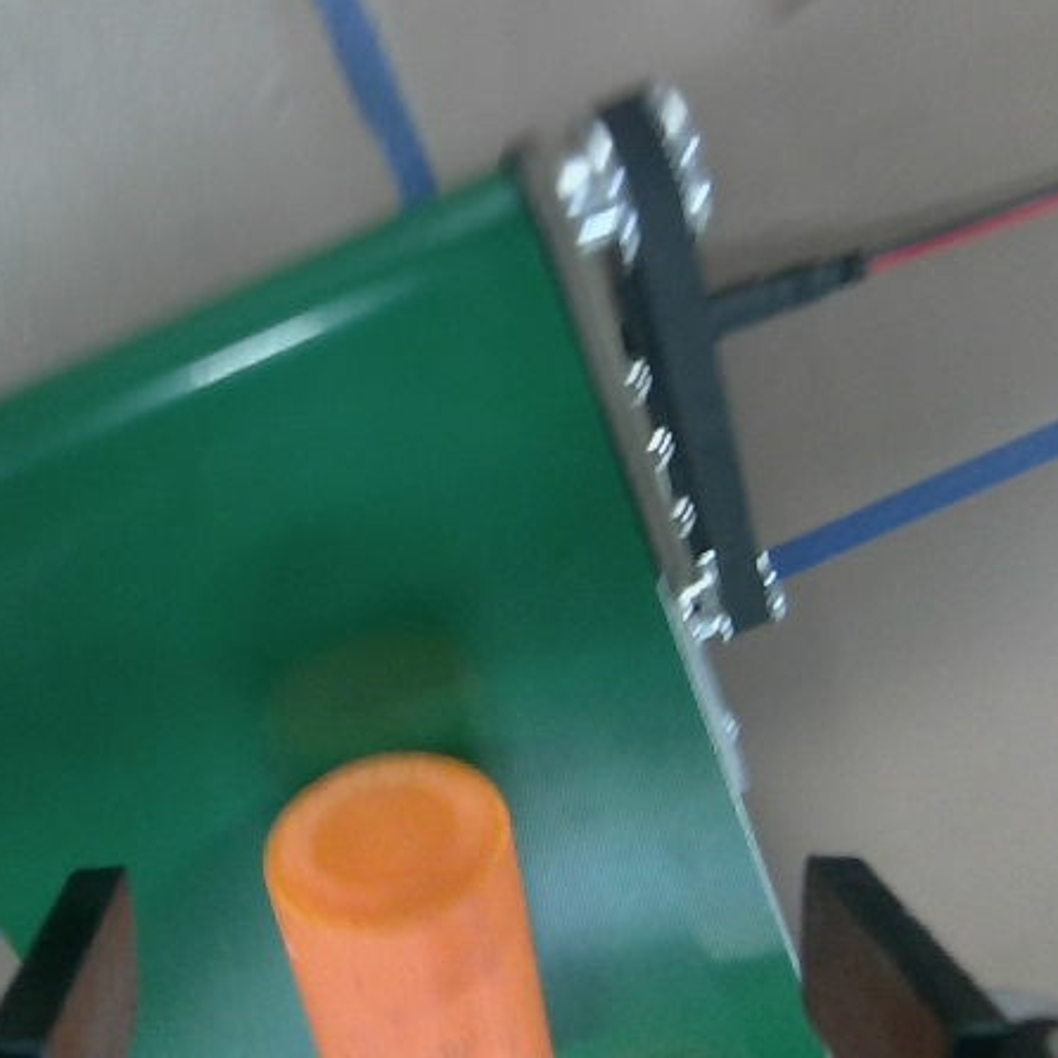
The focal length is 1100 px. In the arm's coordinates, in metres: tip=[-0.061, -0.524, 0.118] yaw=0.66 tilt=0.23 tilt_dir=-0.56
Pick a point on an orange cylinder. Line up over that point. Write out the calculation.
Orange cylinder: at (394, 886)
Spot straight below the gripper: (414, 702)
Gap right in the picture ≈ -0.007 m
Gap up in the picture ≈ -0.020 m
Picture right, in the arm's axes = (cos(yaw), sin(yaw)) = (cos(0.66), sin(0.66)) = (0.790, 0.613)
Picture up, in the arm's axes = (-sin(yaw), cos(yaw)) = (-0.613, 0.790)
Move = gap right × picture right + gap up × picture up = -0.007 × (0.790, 0.613) + (-0.020) × (-0.613, 0.790) = (0.007, -0.020) m
New position = tip + move = (-0.061, -0.524) + (0.007, -0.020) = (-0.054, -0.544) m
Distance to move = √(0.007² + (-0.020)²) = 0.021 m
Already lined up (within 0.02 m)? 0.021 ≥ 0.02, so no
